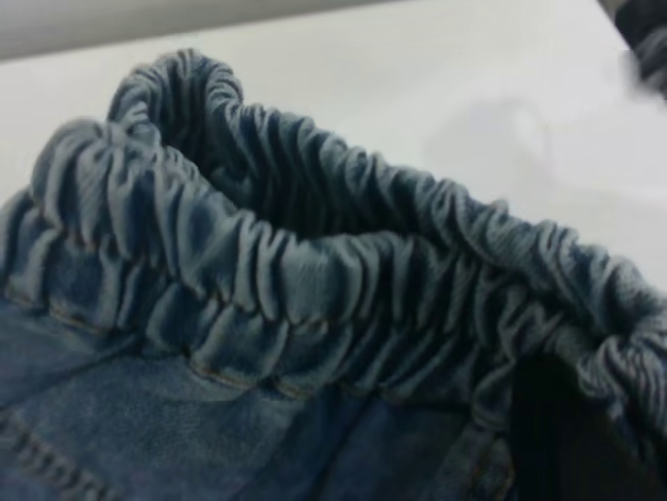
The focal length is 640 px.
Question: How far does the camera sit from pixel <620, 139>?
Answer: about 440 millimeters

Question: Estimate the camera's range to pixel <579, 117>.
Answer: about 433 millimeters

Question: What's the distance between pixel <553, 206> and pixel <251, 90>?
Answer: about 192 millimeters

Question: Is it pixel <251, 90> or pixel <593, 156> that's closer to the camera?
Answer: pixel <251, 90>

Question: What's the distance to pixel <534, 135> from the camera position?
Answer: about 408 millimeters

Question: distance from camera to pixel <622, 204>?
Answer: about 413 millimeters

